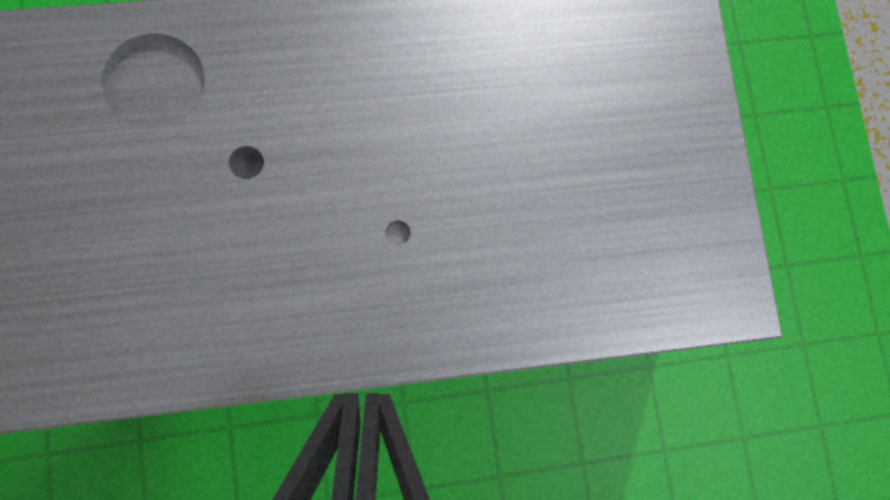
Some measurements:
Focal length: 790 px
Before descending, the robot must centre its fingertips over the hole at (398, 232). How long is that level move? 1.3 in.
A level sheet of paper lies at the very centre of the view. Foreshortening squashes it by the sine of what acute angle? 79°.
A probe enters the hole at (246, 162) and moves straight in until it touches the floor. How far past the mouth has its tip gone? 0.4 in.
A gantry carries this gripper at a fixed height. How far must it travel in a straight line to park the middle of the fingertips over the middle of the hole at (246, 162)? 2.1 in.
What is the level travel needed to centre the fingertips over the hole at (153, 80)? 3.0 in.
